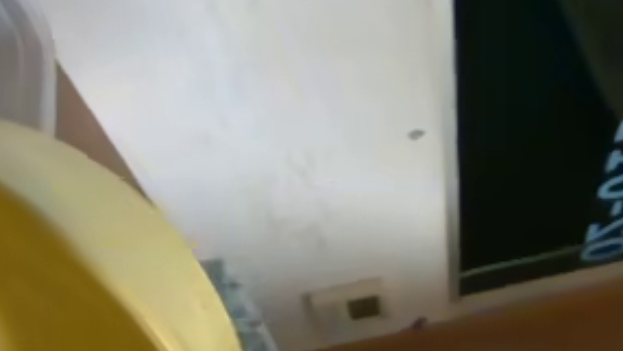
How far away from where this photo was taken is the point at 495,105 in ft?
2.824

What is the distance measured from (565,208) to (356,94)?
460 mm

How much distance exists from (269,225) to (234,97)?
261 mm

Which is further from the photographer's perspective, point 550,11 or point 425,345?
point 425,345

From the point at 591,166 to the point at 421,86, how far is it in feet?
1.128

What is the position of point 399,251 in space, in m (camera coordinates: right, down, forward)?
(0.133, 0.118, 1.091)

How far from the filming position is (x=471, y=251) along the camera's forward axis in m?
1.137

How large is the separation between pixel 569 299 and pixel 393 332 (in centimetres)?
33.2

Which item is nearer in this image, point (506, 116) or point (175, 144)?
point (175, 144)

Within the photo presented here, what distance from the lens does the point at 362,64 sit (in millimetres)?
760

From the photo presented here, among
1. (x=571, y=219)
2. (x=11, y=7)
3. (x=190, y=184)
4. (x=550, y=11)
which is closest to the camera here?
(x=11, y=7)

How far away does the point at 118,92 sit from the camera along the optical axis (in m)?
0.725

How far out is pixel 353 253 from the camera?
107.3cm

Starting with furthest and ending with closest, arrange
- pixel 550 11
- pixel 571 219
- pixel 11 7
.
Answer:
pixel 571 219, pixel 550 11, pixel 11 7

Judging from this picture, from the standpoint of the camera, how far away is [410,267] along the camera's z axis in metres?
1.136

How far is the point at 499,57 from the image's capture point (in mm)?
798

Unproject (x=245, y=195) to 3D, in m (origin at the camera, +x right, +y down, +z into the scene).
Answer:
(-0.086, 0.026, 0.907)

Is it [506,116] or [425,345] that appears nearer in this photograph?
[506,116]

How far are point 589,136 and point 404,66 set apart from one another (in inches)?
12.55

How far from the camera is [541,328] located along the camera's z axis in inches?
51.49

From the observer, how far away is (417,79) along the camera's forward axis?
0.795m

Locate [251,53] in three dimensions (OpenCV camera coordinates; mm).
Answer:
(-61, -121, 719)

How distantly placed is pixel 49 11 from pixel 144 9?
8.5 centimetres
